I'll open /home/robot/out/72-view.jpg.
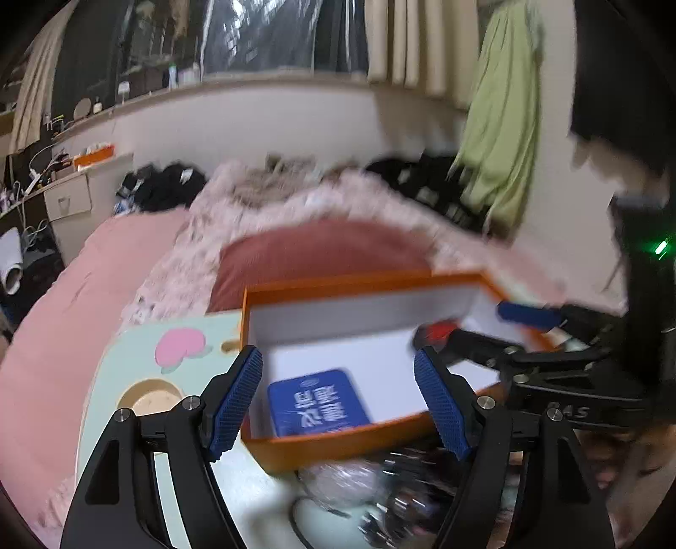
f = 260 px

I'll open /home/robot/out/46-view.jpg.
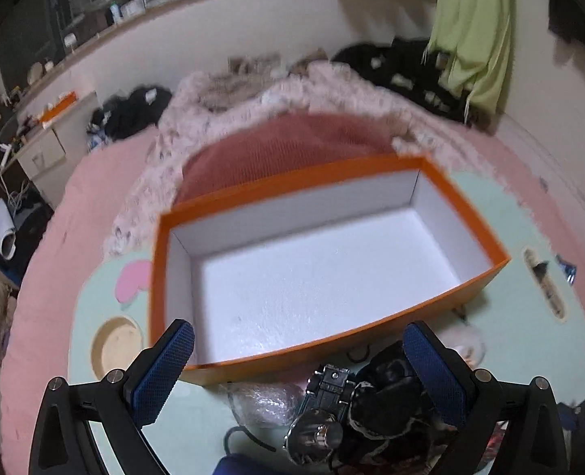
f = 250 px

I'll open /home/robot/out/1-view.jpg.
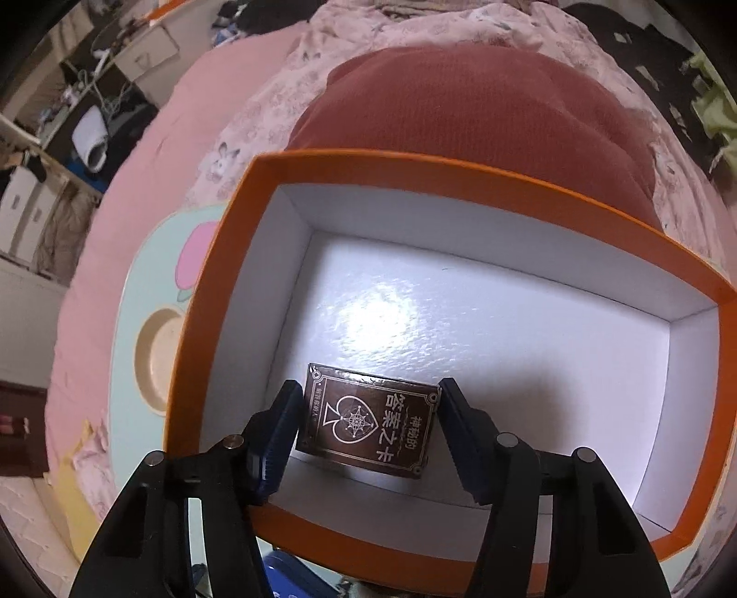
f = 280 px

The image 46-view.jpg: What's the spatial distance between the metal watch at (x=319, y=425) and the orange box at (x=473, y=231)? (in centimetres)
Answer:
18.4
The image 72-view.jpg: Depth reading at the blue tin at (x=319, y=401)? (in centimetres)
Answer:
16.1
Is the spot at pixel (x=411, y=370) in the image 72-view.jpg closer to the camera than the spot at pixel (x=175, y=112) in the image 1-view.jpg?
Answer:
Yes.
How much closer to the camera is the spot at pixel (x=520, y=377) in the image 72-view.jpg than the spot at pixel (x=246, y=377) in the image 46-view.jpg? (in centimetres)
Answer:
7.4
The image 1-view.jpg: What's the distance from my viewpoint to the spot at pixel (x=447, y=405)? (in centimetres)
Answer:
9.9
